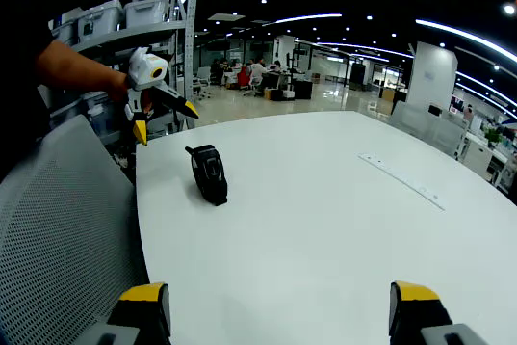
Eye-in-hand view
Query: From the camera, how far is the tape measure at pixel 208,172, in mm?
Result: 327 mm.
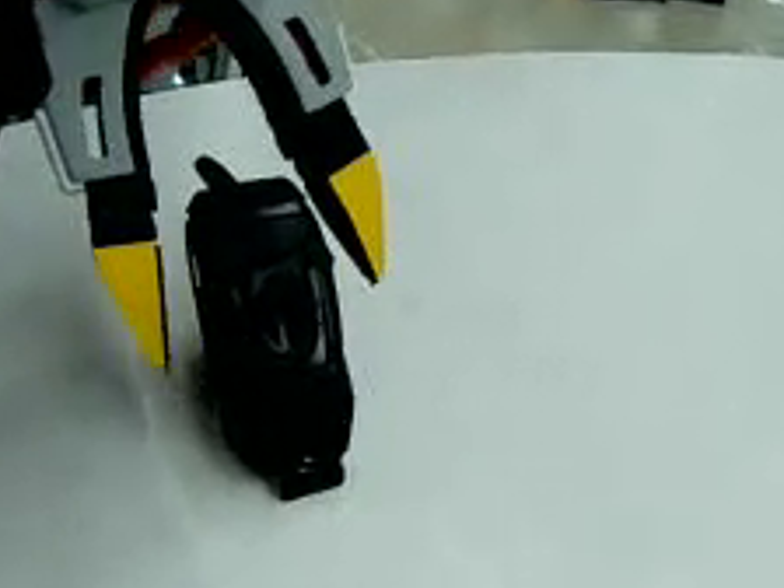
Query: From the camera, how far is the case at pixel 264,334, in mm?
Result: 231 mm.
